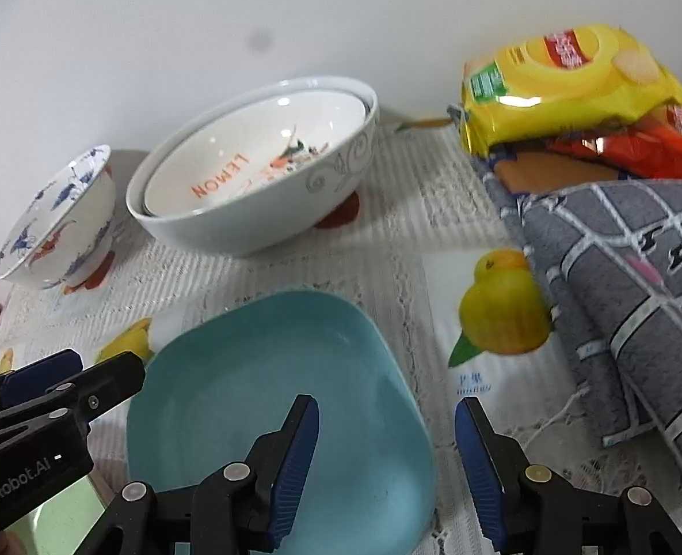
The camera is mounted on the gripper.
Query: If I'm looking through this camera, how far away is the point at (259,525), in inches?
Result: 2.3 inches.
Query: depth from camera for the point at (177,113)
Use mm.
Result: 319 millimeters.
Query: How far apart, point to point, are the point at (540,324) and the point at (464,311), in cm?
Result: 4.2 centimeters.
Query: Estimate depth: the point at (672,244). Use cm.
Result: 13.1 centimeters.
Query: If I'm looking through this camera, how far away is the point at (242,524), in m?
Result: 0.058 meters.
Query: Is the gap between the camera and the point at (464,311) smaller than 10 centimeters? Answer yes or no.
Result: No.
